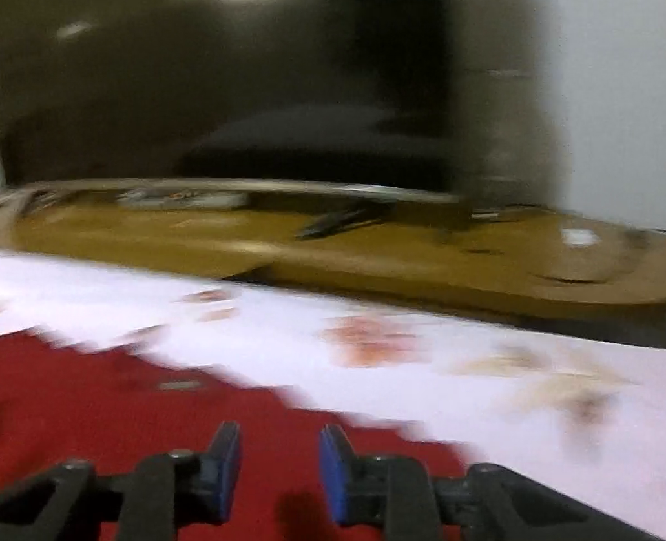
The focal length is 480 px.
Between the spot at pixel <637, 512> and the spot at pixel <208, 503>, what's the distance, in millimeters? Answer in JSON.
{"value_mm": 213}

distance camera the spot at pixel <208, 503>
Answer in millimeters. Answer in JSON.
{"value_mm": 89}

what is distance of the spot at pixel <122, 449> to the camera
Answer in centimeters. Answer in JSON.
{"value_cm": 22.2}

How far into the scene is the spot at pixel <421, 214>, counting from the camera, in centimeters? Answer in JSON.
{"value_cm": 84.0}

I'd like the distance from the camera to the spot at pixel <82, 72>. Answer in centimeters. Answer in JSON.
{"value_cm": 90.6}

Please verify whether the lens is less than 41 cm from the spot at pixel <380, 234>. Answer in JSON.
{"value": false}

